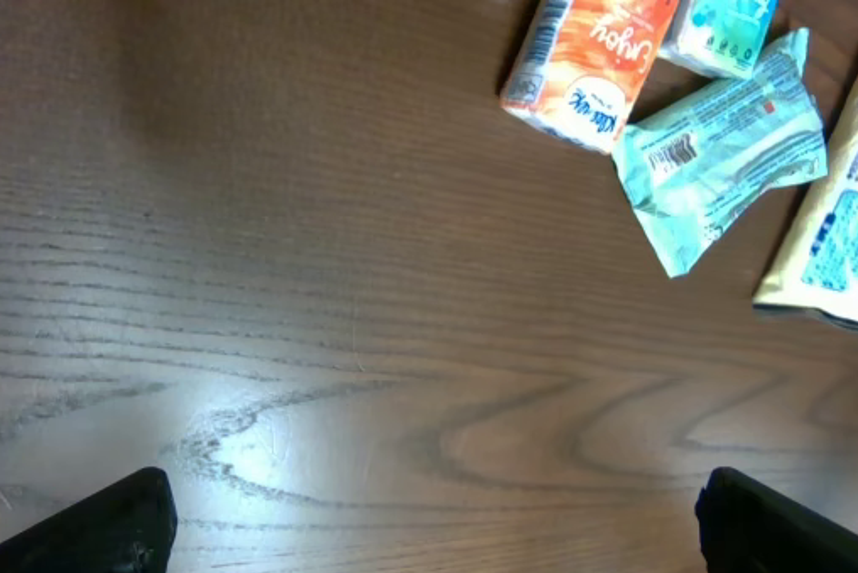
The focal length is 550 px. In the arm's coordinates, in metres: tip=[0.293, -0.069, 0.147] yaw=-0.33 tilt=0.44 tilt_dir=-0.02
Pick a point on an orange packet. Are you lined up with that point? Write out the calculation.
Orange packet: at (593, 39)
Where the gripper would land: (277, 274)
Gap right in the image ≈ 0.124 m
Gap up in the image ≈ 0.093 m
Image right, in the arm's axes = (cos(yaw), sin(yaw)) = (cos(-0.33), sin(-0.33)) = (0.946, -0.324)
Image up, in the arm's axes = (-sin(yaw), cos(yaw)) = (0.324, 0.946)
Move = gap right × image right + gap up × image up = 0.124 × (0.946, -0.324) + 0.093 × (0.324, 0.946) = (0.147, 0.048) m
New position = tip + move = (0.293, -0.069) + (0.147, 0.048) = (0.440, -0.021) m
Length of the move = √(0.147² + 0.048²) = 0.155 m
Lined up (within 0.02 m)? 0.155 ≥ 0.02, so no
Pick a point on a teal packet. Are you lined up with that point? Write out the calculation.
Teal packet: at (725, 146)
Where the gripper would land: (277, 274)
Gap right in the image ≈ 0.210 m
Gap up in the image ≈ 0.052 m
Image right, in the arm's axes = (cos(yaw), sin(yaw)) = (cos(-0.33), sin(-0.33)) = (0.946, -0.324)
Image up, in the arm's axes = (-sin(yaw), cos(yaw)) = (0.324, 0.946)
Move = gap right × image right + gap up × image up = 0.210 × (0.946, -0.324) + 0.052 × (0.324, 0.946) = (0.216, -0.019) m
New position = tip + move = (0.293, -0.069) + (0.216, -0.019) = (0.509, -0.088) m
Length of the move = √(0.216² + (-0.019)²) = 0.217 m
Lined up (within 0.02 m)? 0.217 ≥ 0.02, so no
